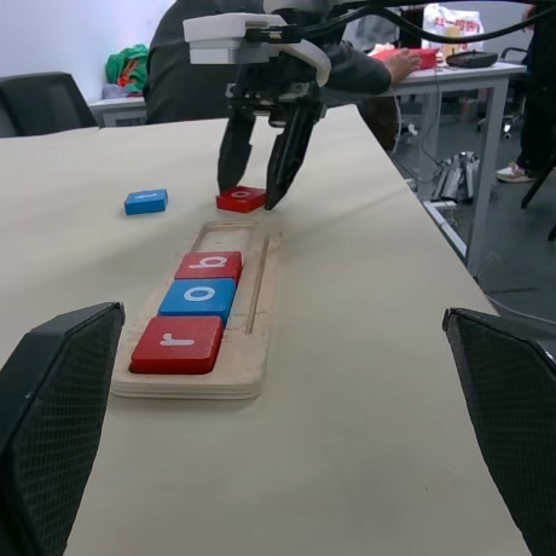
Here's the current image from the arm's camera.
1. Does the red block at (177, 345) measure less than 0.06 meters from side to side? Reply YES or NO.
YES
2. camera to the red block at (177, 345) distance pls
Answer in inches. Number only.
7.1
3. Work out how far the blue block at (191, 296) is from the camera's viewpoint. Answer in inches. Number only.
8.4
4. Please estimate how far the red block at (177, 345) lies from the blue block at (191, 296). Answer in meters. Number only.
0.037
